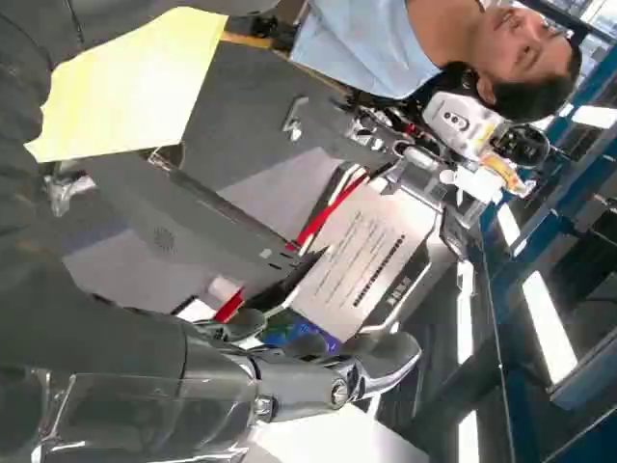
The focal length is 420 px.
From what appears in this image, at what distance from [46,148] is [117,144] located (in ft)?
0.411

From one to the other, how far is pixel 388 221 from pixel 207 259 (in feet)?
16.597

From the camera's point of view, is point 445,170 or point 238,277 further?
point 445,170

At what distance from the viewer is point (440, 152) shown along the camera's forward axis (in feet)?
6.915

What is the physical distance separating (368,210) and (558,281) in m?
3.232

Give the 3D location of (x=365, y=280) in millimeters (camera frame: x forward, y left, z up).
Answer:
(6298, -871, -736)

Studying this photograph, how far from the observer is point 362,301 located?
249.14 inches

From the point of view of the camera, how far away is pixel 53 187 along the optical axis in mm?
1601

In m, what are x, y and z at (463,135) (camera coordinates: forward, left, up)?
(1.889, -0.708, 0.439)

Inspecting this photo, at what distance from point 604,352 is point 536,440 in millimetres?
648

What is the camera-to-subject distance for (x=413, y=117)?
201.1cm

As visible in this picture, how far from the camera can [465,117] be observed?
1847 millimetres

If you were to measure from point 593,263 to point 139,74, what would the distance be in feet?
11.534

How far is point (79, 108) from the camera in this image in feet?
1.638

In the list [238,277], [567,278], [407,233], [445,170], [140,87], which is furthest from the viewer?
[407,233]

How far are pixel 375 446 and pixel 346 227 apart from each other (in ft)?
11.249

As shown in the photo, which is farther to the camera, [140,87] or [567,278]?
[567,278]

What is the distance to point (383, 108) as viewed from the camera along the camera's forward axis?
6.659 feet

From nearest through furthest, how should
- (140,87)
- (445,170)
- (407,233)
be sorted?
(140,87)
(445,170)
(407,233)

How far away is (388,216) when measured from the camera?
20.487ft

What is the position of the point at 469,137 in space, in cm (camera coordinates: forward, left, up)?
(188.7, -73.4, 43.0)

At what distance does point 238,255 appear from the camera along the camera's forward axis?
1.416m
